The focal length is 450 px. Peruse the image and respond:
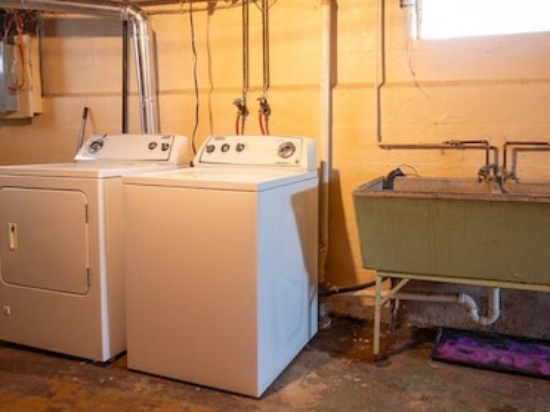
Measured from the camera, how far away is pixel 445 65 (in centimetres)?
245

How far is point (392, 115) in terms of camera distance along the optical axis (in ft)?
8.59

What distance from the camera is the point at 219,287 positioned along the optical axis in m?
2.07

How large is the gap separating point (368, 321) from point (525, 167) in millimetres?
1337

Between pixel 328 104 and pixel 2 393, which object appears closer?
pixel 2 393

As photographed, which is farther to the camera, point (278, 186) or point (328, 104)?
point (328, 104)

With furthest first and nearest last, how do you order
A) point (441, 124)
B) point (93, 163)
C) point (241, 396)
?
point (93, 163) > point (441, 124) > point (241, 396)

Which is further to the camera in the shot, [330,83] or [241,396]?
[330,83]

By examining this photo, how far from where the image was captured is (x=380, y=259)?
2157mm

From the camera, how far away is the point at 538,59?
2.23 m

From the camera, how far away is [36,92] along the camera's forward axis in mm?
3723

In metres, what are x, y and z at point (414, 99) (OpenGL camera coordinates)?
(0.83, 0.64, -2.55)

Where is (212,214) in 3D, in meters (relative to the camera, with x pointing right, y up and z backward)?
(-0.26, -0.04, -2.04)

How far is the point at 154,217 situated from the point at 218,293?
46 centimetres

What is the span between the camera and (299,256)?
7.87 ft

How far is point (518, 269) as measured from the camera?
189 cm

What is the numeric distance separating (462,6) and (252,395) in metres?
2.37

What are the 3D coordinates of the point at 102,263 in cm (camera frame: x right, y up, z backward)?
(-82, -28, -240)

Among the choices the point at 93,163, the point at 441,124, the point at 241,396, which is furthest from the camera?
the point at 93,163

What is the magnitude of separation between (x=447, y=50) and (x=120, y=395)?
7.97 ft

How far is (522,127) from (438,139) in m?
0.47

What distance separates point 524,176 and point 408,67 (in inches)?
36.5

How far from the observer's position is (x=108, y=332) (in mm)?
2461
